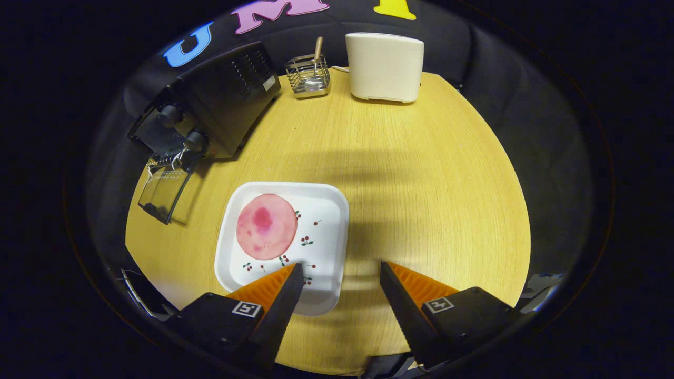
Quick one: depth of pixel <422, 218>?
17.8 centimetres.
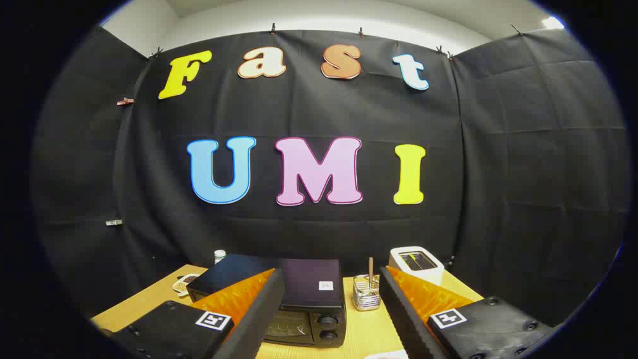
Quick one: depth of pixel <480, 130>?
84.3 centimetres.
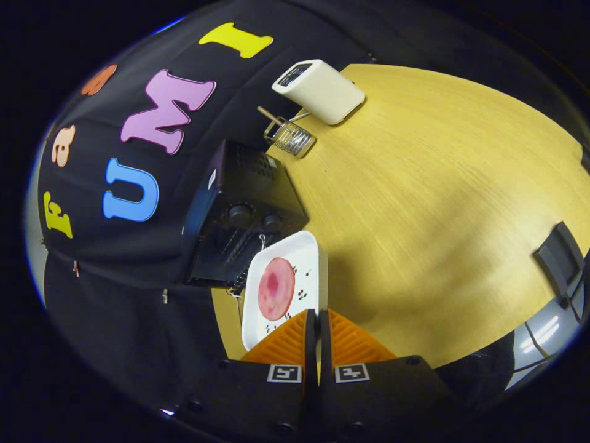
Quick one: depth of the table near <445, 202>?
20.8 centimetres.
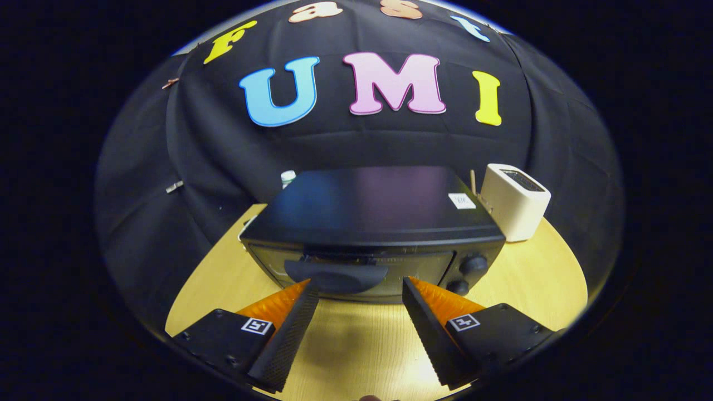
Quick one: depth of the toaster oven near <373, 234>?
18.8 centimetres.
